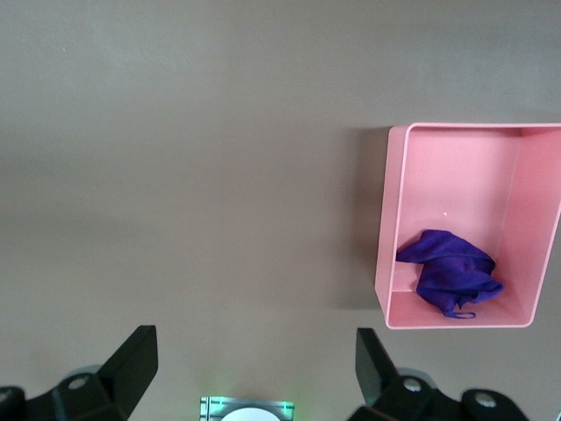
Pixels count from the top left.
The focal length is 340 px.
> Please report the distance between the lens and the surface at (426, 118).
Around 54.7 centimetres.
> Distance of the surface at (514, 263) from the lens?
Around 58.3 centimetres.
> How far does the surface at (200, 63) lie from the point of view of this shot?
Around 51.2 centimetres.
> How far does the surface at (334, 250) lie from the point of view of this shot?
Around 61.2 centimetres.
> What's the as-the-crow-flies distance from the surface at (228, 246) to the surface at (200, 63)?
Around 30.1 centimetres.
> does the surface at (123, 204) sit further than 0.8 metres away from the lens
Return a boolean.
False
